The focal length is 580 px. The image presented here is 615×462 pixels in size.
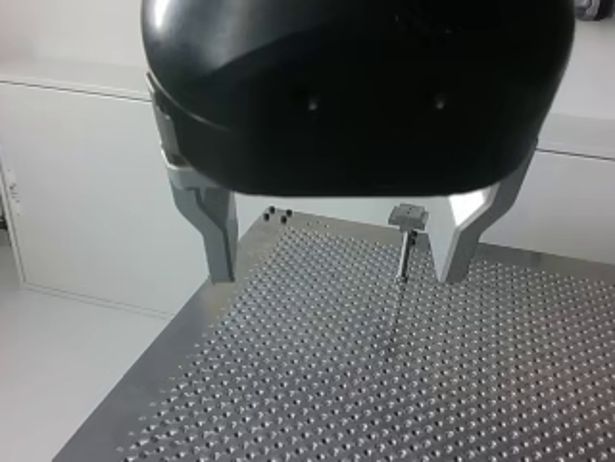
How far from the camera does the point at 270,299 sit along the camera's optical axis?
0.75 metres

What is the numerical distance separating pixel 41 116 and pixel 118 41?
0.32m

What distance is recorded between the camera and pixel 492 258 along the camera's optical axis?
889 mm

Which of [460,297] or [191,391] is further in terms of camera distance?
[460,297]

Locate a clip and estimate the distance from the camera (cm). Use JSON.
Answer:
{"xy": [406, 218], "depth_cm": 73.5}

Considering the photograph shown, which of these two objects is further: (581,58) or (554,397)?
(581,58)

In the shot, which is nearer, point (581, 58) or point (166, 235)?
point (581, 58)

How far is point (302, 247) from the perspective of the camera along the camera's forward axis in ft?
2.90

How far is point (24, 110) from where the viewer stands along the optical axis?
163.1 centimetres

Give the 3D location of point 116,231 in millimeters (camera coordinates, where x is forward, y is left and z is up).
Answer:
(1730, 571, -3)

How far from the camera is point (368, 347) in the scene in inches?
26.51

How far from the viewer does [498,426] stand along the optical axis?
1.887 feet

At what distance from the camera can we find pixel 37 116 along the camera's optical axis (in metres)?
1.63

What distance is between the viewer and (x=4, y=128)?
5.485ft

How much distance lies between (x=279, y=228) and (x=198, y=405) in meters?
0.41

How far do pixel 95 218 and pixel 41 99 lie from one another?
362 mm

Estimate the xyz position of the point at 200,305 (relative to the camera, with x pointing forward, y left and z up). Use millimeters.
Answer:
(728, 134, -93)

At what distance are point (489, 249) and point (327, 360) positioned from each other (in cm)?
39.0
